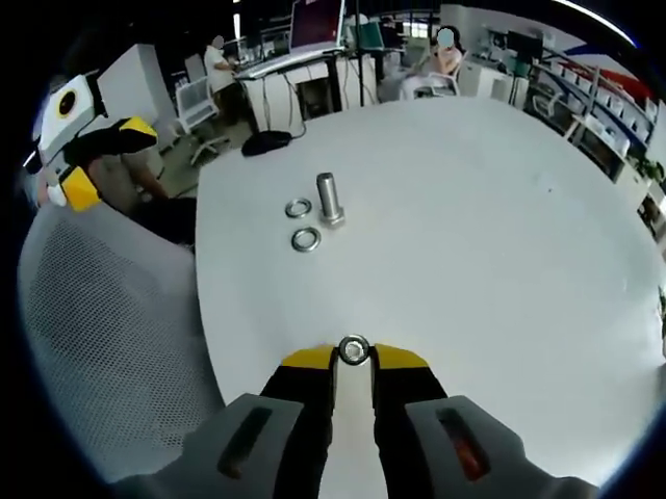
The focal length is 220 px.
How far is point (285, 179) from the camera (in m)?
0.332
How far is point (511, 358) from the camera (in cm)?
14.8
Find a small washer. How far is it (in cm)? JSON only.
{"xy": [308, 231], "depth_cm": 25.8}
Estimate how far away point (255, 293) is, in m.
0.217
